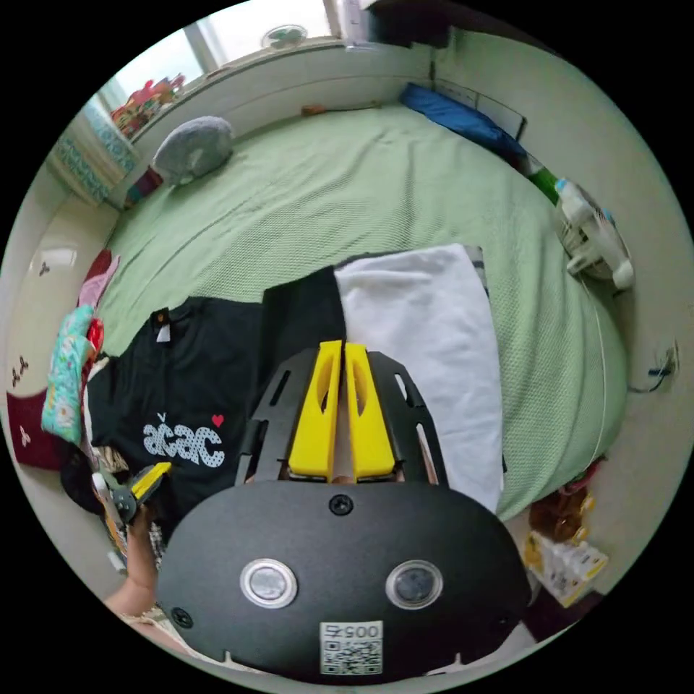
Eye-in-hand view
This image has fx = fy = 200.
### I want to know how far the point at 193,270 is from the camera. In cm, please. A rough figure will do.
42cm or so.

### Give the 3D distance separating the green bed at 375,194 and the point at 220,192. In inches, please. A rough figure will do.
roughly 24in

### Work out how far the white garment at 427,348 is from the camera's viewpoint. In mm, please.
Depth: 196mm.

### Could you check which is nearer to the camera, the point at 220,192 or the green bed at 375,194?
Going with the green bed at 375,194.

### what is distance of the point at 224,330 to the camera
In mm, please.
Roughly 352mm.

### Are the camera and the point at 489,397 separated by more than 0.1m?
yes

